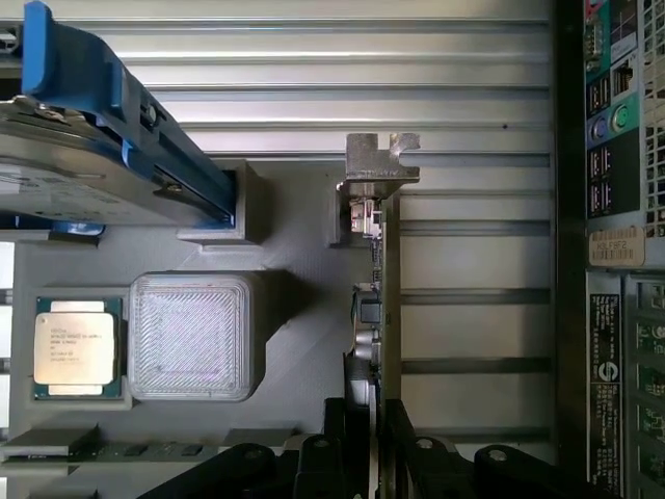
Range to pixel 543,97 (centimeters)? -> Pixel 543,97 sits 23.9 centimeters from the camera.
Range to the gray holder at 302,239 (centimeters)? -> The gray holder at 302,239 sits 23.0 centimeters from the camera.
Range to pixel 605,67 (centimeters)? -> Pixel 605,67 sits 20.1 centimeters from the camera.
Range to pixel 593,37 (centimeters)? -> Pixel 593,37 sits 20.8 centimeters from the camera.
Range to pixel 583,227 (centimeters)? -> Pixel 583,227 sits 21.6 centimeters from the camera.
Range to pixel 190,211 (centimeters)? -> Pixel 190,211 sits 17.4 centimeters from the camera.
